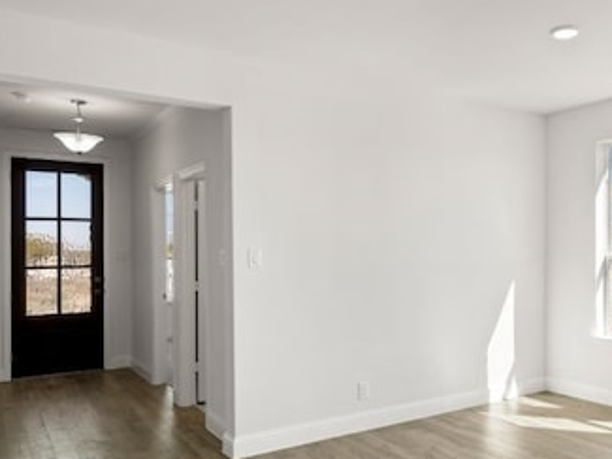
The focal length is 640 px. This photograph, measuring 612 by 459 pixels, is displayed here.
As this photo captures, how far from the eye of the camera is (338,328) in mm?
4600

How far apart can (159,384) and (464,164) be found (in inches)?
145

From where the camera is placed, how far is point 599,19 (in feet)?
10.9

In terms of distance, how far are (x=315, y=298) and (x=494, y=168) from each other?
206 cm

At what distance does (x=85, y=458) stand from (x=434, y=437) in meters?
2.30

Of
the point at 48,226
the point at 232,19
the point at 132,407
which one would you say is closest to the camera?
the point at 232,19

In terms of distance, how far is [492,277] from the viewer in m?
5.34

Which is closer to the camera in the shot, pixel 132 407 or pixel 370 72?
pixel 370 72

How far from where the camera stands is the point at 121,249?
298 inches

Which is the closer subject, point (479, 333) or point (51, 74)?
point (51, 74)

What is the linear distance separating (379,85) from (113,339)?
4.41 m

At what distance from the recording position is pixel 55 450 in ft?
14.9

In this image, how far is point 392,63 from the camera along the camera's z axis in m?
4.36

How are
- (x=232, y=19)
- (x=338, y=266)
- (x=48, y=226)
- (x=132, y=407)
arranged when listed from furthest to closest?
(x=48, y=226) → (x=132, y=407) → (x=338, y=266) → (x=232, y=19)

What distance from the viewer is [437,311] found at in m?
5.04

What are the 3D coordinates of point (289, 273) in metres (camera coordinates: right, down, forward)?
(-0.10, 0.31, 4.44)

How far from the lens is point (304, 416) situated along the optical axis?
14.5 feet

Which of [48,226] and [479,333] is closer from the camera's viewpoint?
[479,333]

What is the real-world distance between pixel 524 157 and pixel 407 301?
6.02 feet

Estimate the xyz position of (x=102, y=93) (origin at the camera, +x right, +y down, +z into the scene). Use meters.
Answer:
(-1.15, -0.79, 4.02)

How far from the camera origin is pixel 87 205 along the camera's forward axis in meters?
7.52

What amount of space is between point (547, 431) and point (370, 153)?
7.97 feet

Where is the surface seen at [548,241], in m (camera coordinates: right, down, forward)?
(2.25, 0.11, 5.63)
